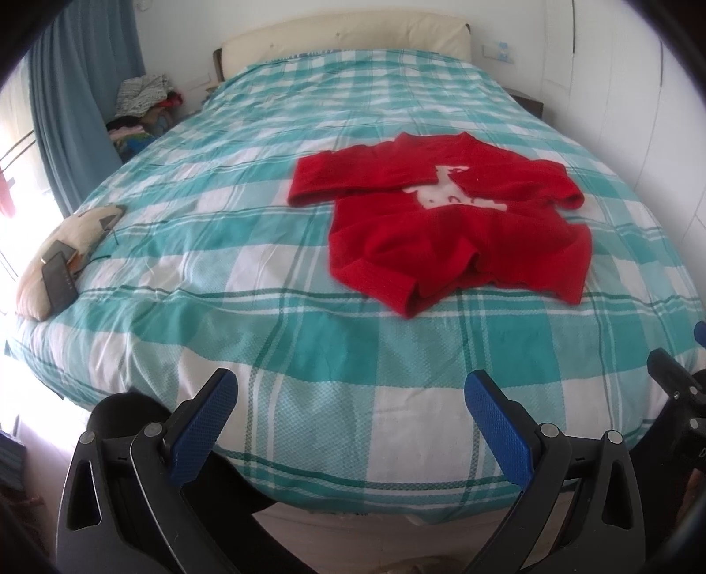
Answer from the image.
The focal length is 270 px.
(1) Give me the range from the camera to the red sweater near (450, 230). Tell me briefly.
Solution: 26.6 cm or so.
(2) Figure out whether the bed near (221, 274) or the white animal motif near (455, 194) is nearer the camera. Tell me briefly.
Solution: The closer one is the bed.
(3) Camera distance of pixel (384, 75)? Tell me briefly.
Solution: I'd estimate 104.6 cm.
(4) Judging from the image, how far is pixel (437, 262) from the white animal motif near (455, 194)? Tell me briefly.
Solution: Roughly 16.3 cm.
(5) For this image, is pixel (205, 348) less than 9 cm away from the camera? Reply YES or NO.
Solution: NO.
